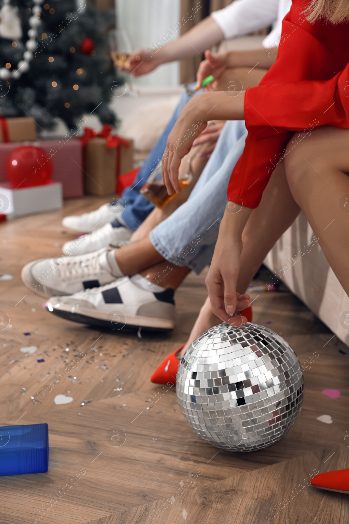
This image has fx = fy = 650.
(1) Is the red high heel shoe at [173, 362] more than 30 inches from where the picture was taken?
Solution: yes
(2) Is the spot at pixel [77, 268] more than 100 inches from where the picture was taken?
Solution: no
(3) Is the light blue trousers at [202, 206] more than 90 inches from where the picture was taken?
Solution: no
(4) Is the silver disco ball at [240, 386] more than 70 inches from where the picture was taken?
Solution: no
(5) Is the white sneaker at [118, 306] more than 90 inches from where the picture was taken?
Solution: no
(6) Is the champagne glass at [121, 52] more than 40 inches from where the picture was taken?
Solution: yes
